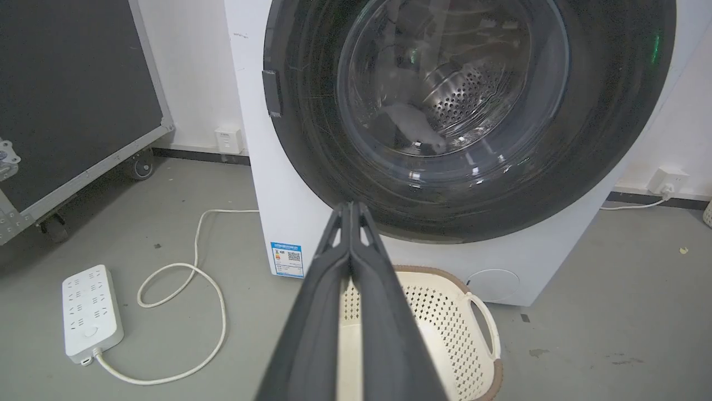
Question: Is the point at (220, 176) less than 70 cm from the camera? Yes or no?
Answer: no

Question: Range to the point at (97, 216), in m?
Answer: 0.858 m

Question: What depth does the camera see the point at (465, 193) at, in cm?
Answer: 42.0 cm

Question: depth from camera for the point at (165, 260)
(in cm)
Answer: 72.0 cm

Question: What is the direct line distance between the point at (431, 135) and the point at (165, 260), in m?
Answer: 0.747 m

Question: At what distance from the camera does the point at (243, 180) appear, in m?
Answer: 1.052 m

